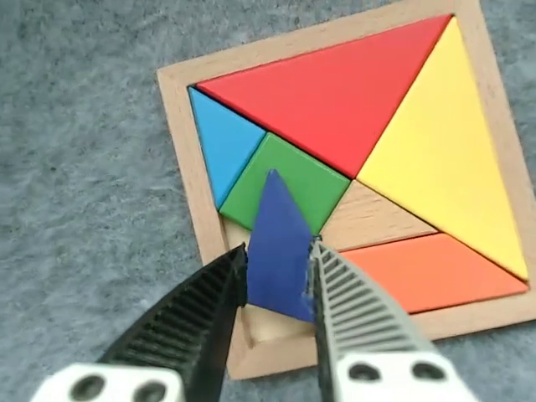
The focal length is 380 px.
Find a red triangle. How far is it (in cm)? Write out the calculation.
Position in the image: (335, 93)
Endpoints: (322, 49), (356, 172)
Apparent size = √((356 - 322)² + (172 - 49)²) = 128 px
Physical size ≈ 4.7 cm
Distance = focal length · physical size / apparent size = 380 · 4.7 / 128 = 14.0 cm
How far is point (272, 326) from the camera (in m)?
0.140
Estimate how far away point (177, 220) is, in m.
0.150
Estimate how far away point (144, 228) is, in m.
0.151
